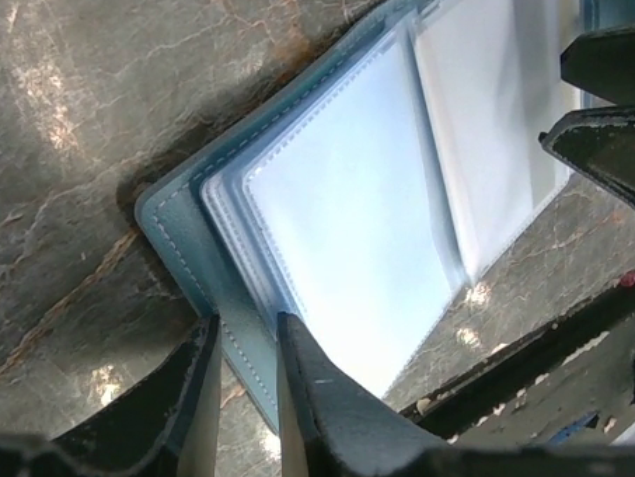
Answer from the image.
How far from the camera would you say the point at column 114, row 357 is in m? Number only.
Answer: 0.133
Say the depth of the point at column 545, row 126. Use m. Number only.
Answer: 0.203
Depth to the point at column 498, row 397, please. Use m. Number only.
Answer: 0.283
Compute the norm of the vector from the point at column 286, row 278 to the point at column 271, row 51. Use m. Number only.
Answer: 0.051
how far the point at column 576, row 133 from the point at column 545, row 126
Use m. Number only.
Answer: 0.040
